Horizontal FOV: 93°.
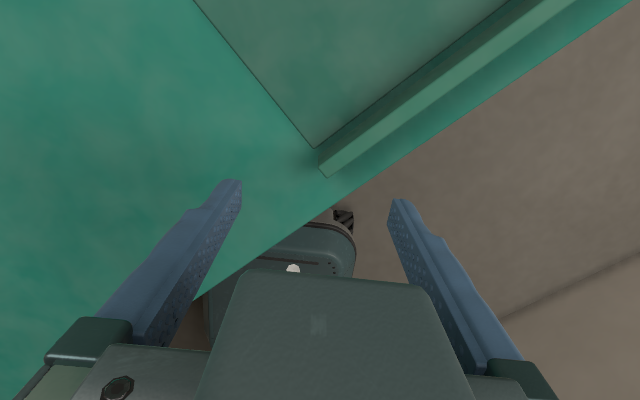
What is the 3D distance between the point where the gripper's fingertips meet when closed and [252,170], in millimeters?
105

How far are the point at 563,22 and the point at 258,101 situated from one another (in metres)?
0.22

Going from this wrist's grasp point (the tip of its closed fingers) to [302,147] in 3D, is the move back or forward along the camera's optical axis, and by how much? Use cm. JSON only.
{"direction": "forward", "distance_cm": 7.8}

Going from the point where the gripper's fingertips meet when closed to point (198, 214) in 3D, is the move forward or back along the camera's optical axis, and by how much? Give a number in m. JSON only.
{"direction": "back", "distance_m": 0.045}

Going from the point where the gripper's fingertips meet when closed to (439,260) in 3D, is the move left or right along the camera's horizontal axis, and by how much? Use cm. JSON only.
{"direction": "right", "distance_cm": 4.7}

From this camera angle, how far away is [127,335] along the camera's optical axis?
7.1cm

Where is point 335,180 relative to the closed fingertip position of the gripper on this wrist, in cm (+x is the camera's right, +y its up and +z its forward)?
(1.5, 1.8, 9.0)

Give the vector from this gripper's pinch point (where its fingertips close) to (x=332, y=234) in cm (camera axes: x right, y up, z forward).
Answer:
(3.9, -10.0, 73.8)

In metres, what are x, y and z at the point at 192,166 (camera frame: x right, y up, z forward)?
(-0.105, 0.028, 0.254)

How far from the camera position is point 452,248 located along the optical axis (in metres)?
1.17

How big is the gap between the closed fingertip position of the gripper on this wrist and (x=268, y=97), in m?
0.11

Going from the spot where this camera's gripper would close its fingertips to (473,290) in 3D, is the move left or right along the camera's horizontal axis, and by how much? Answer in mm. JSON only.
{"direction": "right", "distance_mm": 53}

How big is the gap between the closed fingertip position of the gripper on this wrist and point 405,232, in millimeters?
52

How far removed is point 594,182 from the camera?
3.451ft

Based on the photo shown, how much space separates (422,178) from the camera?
1.05 metres

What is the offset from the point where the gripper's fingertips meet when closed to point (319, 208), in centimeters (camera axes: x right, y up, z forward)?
(0.1, -0.6, 10.1)

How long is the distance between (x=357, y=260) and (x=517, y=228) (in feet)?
1.96

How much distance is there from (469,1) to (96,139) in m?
0.29

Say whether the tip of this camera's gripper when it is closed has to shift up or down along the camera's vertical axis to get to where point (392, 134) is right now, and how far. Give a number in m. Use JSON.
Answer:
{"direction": "up", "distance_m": 0.053}

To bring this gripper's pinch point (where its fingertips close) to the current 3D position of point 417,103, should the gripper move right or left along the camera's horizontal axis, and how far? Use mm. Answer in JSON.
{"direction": "right", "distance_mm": 66}
